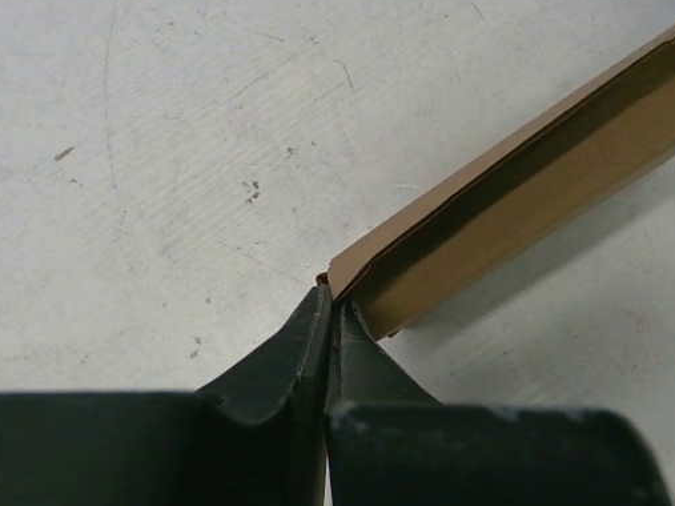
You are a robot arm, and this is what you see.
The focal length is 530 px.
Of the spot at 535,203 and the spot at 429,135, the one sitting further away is the spot at 429,135.
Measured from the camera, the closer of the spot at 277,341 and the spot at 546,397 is the spot at 277,341.
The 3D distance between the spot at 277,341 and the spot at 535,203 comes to 8.6 centimetres.
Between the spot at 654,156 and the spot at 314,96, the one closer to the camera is the spot at 654,156.
